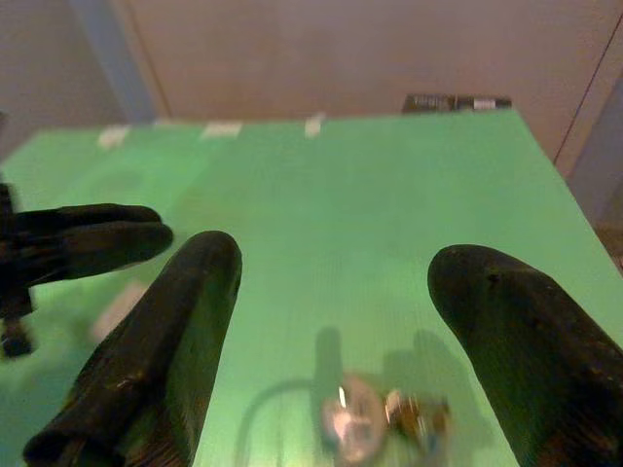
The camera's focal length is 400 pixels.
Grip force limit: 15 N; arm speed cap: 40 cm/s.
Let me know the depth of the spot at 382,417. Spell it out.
Twenty-two centimetres.
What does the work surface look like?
It is a flat, plain green tabletop.
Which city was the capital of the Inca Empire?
Cusco was the capital of the Inca Empire.
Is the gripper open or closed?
Open
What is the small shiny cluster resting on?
The green surface
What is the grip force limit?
The grip force limit is 15 N.
